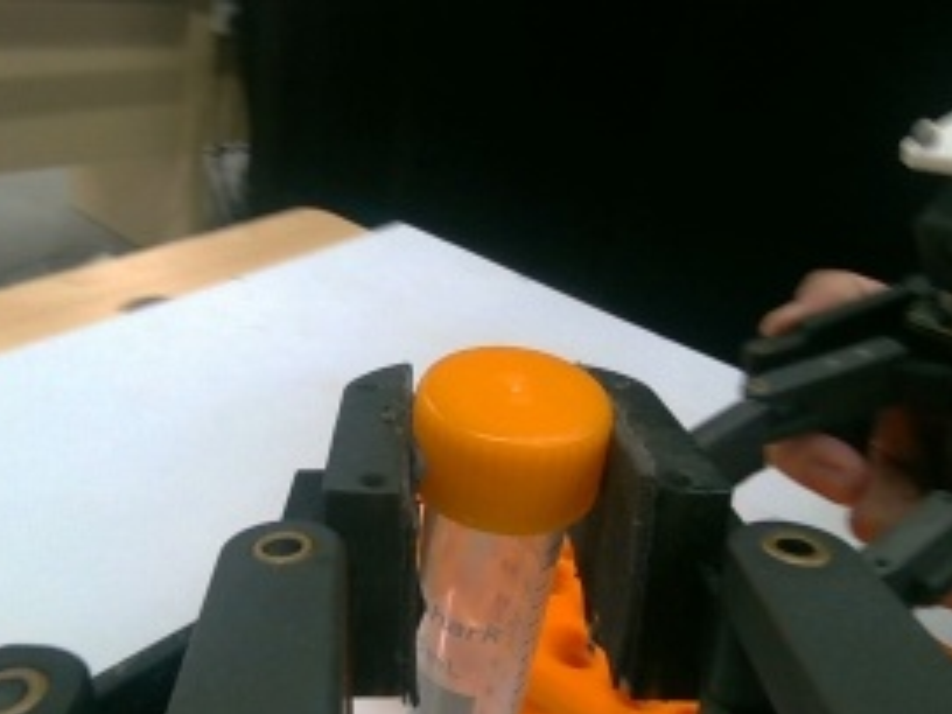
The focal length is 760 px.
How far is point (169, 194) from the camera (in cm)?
187.1
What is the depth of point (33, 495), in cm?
32.5
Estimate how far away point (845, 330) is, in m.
0.239
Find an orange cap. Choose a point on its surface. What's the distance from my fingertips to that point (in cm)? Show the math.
Where the fingertips would meet: pixel (481, 463), depth ≈ 11.2 cm
Orange cap: pixel (512, 435), depth ≈ 9.0 cm
Forward = object depth - fingertip depth = 9.0 - 11.2 = -2.2 cm
Right of the fingertips ≈ 0.2 cm
Down from the fingertips ≈ -0.5 cm
Straight-line distance = √(forward² + right² + down²) = √((-2.2)² + 0.2² + (-0.5)²) = 2.3 cm
